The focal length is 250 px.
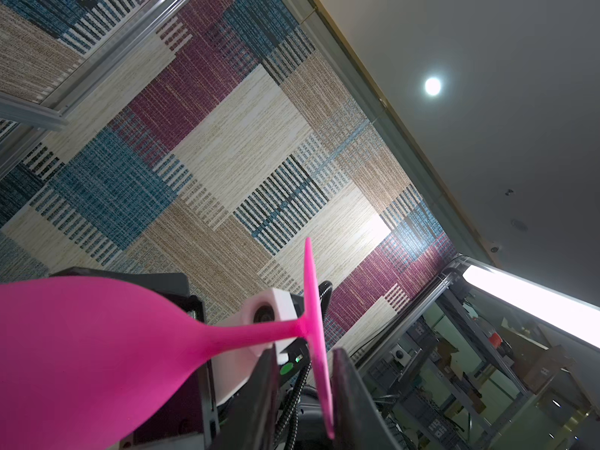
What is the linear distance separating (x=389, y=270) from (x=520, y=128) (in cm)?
155.0

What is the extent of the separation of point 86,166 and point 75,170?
0.025m

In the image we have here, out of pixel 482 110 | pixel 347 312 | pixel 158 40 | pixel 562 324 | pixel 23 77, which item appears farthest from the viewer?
pixel 482 110

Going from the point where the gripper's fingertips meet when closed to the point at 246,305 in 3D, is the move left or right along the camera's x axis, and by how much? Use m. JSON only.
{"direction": "left", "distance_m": 0.039}

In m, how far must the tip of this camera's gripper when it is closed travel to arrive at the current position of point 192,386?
0.110

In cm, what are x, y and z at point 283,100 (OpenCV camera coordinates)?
(-4.3, -30.1, 64.2)

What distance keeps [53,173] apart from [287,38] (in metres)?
0.635

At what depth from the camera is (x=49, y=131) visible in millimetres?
573

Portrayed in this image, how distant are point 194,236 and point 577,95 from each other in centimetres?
186.8

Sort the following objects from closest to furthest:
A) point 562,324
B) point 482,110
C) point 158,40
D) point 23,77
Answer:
point 23,77 < point 562,324 < point 158,40 < point 482,110

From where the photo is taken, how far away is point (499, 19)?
1263mm

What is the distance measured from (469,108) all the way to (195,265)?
2.064 meters

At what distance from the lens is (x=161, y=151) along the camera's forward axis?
2.035 feet

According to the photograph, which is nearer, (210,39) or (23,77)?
(23,77)

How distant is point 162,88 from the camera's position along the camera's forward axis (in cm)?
59.9

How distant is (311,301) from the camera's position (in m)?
0.104

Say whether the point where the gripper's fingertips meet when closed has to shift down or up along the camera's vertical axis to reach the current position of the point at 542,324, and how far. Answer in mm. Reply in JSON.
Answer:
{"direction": "down", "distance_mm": 158}

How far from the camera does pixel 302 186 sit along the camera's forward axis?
68.7 centimetres

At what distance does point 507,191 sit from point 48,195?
2.728 meters

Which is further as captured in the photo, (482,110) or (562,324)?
(482,110)

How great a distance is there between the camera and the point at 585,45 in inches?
42.01

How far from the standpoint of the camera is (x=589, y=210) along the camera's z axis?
1.587 meters

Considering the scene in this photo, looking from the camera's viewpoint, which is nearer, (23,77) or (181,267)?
(23,77)

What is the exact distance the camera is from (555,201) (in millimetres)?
1740

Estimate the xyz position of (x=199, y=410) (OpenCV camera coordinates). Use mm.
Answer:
(-62, 106, 159)

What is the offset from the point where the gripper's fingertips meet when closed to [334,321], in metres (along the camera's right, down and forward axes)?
(0.105, 0.229, 0.690)

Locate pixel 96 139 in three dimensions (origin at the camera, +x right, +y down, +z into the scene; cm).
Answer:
(-47.8, -18.8, 59.5)
